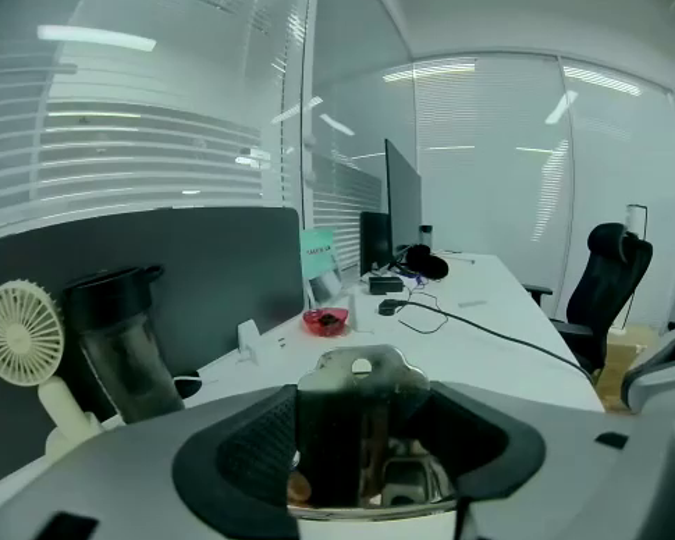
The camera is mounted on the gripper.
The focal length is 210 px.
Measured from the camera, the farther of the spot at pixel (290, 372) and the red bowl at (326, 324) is the red bowl at (326, 324).
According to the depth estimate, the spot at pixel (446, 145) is 133.0 cm from the camera.
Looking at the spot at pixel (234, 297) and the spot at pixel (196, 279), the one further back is the spot at pixel (234, 297).
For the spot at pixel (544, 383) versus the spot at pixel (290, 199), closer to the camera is the spot at pixel (544, 383).
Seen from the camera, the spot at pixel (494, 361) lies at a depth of 27.2 cm.
